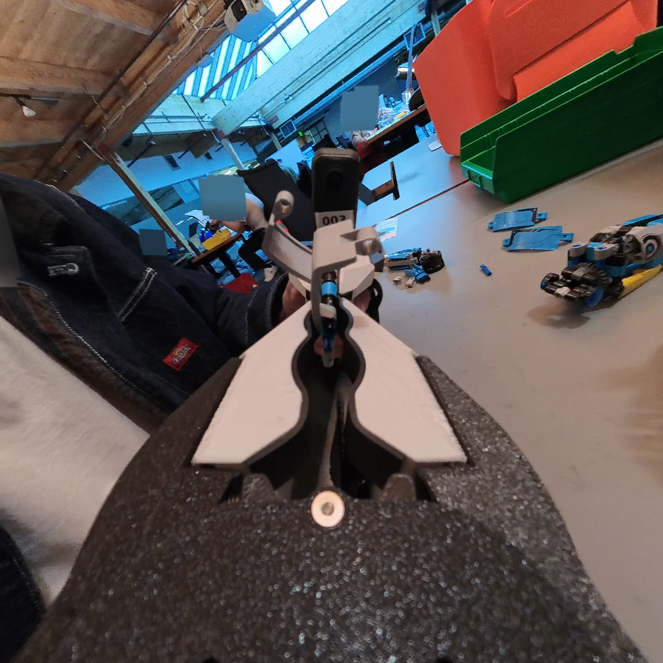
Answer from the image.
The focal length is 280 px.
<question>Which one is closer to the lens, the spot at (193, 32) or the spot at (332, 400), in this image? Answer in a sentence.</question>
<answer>Of the spot at (332, 400) and the spot at (193, 32), the one nearer the lens is the spot at (332, 400).</answer>
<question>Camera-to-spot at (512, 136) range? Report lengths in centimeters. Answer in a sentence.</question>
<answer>Judging by eye, the spot at (512, 136) is 38.5 cm from the camera.</answer>
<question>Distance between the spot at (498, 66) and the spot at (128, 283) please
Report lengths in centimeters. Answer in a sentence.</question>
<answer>The real-world distance between the spot at (498, 66) and the spot at (128, 283) is approximately 70.0 cm.</answer>
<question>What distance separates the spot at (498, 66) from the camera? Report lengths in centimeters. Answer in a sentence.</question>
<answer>The spot at (498, 66) lies at roughly 49.6 cm from the camera.</answer>
